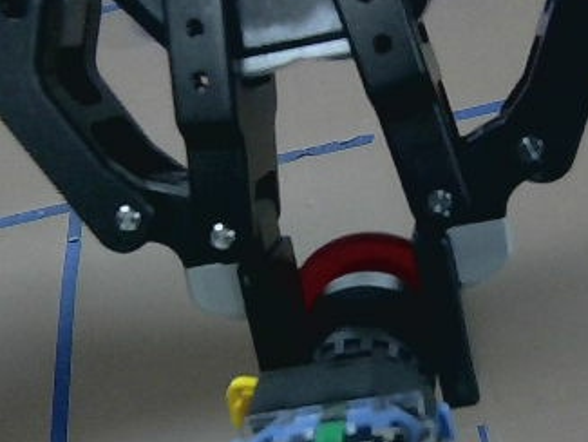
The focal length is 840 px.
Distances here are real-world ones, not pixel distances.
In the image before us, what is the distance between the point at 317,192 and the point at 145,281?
12.7cm

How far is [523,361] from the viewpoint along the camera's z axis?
452mm

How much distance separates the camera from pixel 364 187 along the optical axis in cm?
56.6

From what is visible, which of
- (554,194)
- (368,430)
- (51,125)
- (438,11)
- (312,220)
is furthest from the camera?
(438,11)

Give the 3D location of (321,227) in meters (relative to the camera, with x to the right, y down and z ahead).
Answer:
(0.018, 0.004, 0.552)

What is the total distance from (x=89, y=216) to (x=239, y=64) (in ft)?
0.169

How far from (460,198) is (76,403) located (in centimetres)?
37.6

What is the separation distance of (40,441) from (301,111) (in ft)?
0.954

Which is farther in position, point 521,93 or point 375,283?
point 375,283

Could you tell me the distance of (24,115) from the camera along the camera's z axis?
19.6 cm

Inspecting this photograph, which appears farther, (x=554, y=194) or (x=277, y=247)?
(x=554, y=194)

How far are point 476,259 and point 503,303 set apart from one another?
29.8cm

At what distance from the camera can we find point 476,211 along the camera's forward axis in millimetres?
191

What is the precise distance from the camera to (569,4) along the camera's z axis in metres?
0.173

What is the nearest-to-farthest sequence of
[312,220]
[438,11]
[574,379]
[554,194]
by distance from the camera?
[574,379], [554,194], [312,220], [438,11]

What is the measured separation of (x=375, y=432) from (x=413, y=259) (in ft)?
0.171

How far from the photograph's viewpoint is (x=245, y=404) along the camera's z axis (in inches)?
7.73

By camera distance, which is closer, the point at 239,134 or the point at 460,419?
the point at 239,134

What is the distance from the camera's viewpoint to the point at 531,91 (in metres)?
0.180

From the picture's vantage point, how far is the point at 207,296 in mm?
204

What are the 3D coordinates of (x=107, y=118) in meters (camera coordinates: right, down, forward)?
(-0.043, -0.024, 0.203)

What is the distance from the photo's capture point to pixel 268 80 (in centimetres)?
19.8

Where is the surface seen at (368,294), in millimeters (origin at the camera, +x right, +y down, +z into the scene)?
(18, 18, 205)
